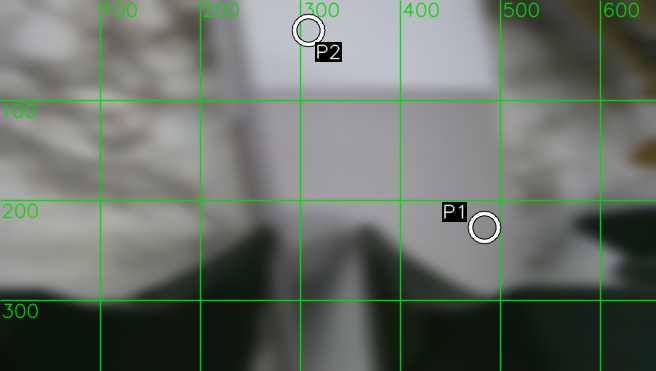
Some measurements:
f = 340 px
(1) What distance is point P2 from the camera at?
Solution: Estimated at 157 millimetres.
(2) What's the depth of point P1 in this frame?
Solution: Estimated at 206 millimetres.
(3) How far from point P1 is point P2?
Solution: roughly 152 millimetres
